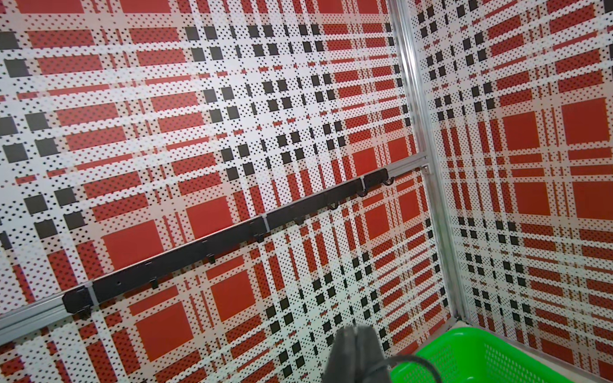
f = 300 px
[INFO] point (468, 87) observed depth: 641 millimetres.
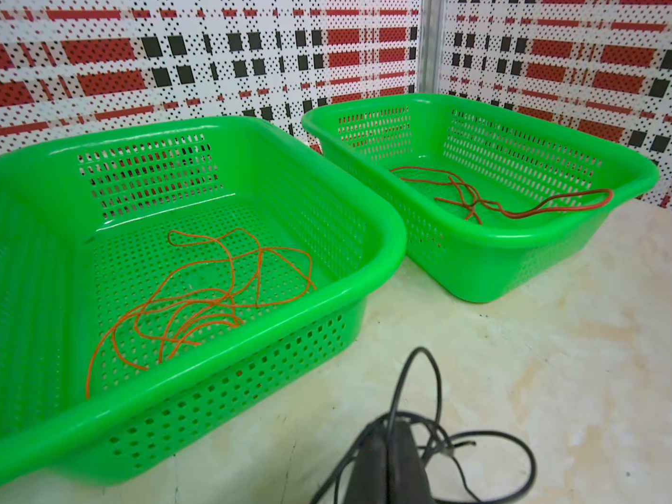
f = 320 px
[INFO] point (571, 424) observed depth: 194 millimetres.
